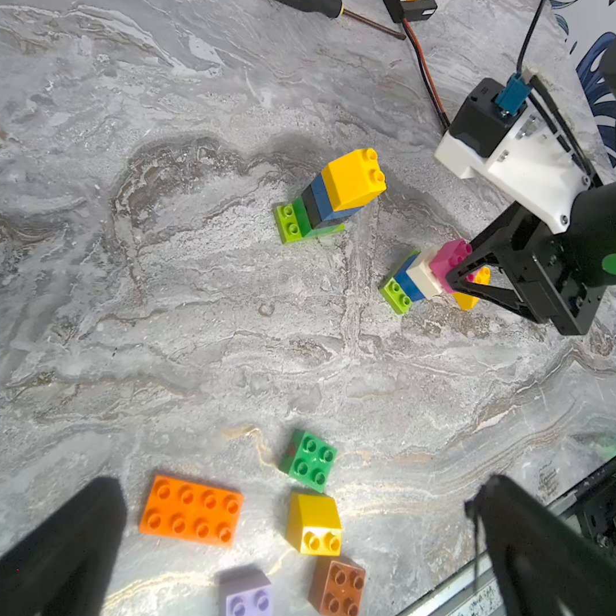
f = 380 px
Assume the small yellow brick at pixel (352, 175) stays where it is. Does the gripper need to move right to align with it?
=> Yes.
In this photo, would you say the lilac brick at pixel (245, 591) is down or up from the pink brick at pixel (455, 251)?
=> Down.
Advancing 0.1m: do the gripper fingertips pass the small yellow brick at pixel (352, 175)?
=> No.
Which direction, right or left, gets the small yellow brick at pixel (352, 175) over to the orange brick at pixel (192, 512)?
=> Left.
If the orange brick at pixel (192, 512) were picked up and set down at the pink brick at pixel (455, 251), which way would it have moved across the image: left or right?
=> Right.
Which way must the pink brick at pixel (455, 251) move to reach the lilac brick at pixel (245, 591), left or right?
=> Left.
